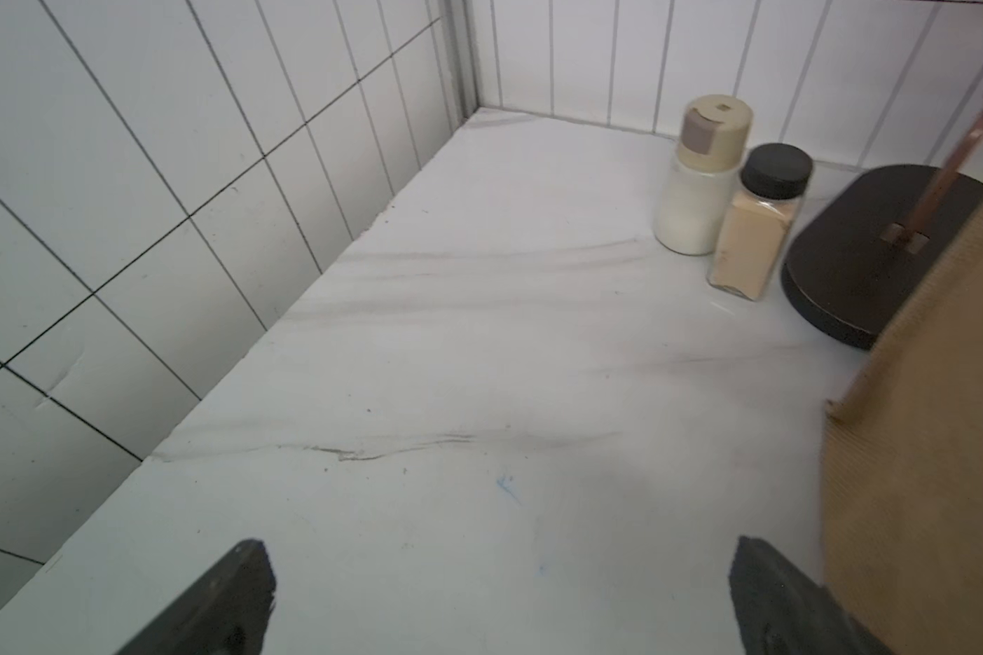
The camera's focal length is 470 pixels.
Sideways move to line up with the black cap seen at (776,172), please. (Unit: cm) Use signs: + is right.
18.6
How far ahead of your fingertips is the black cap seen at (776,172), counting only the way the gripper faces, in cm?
24.4
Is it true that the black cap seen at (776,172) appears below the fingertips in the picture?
no
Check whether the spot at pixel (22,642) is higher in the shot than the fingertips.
no
